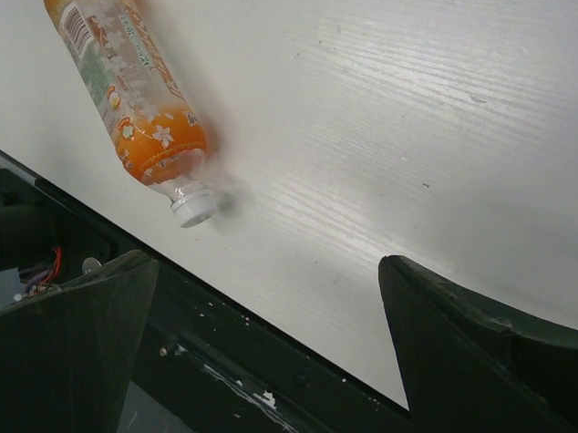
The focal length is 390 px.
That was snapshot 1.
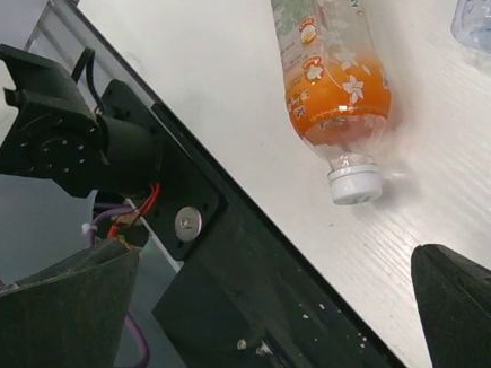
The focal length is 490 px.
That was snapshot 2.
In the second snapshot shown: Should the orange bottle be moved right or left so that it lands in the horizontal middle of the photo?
left

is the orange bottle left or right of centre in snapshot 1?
left

